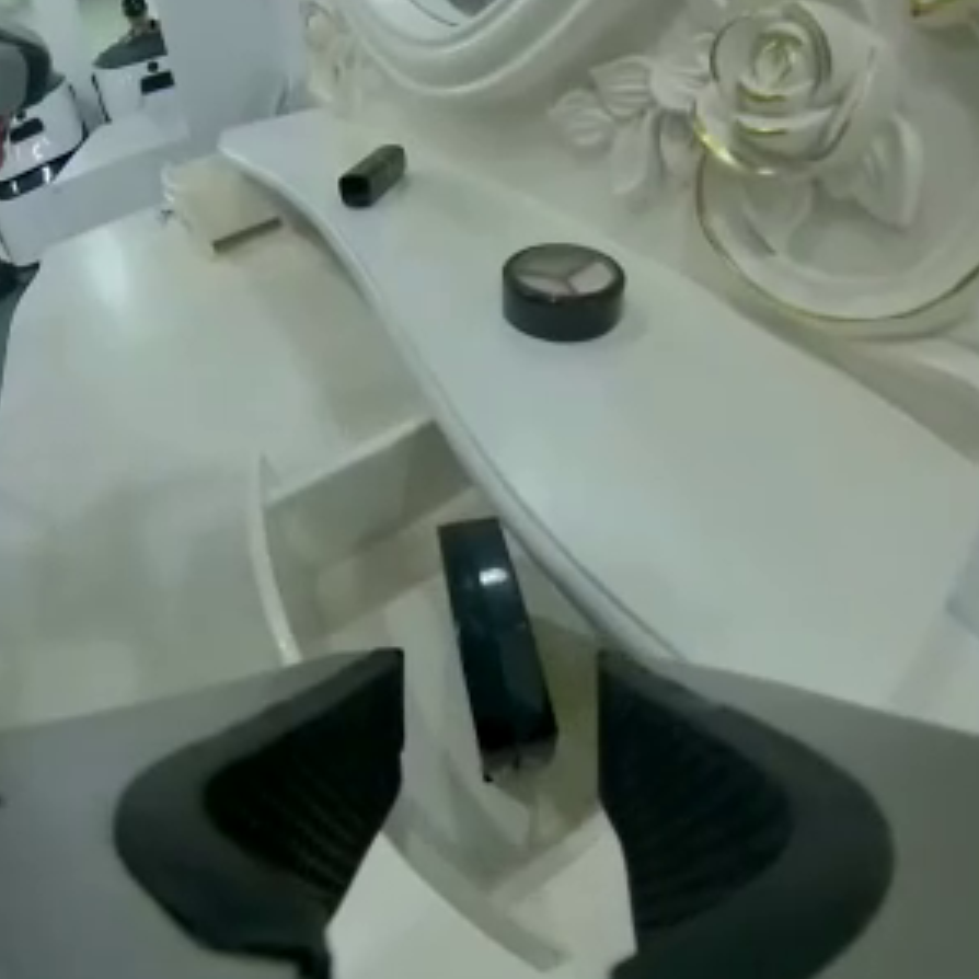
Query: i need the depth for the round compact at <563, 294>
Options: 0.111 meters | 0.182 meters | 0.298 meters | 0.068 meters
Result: 0.182 meters
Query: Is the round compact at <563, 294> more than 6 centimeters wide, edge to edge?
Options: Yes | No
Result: No
